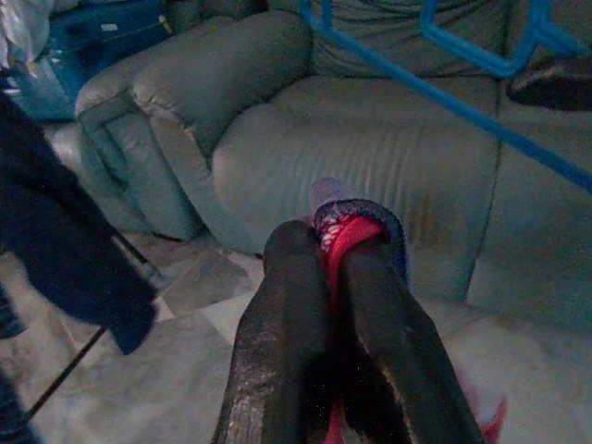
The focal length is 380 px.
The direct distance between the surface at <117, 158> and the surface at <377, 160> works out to 27 inches.
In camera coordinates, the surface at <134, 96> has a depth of 31 inches.
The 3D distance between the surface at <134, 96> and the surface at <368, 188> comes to 21 inches.
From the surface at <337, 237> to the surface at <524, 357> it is 35 inches.
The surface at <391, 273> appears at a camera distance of 3 inches.
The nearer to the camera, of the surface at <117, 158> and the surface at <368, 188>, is the surface at <368, 188>.
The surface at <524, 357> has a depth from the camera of 31 inches.
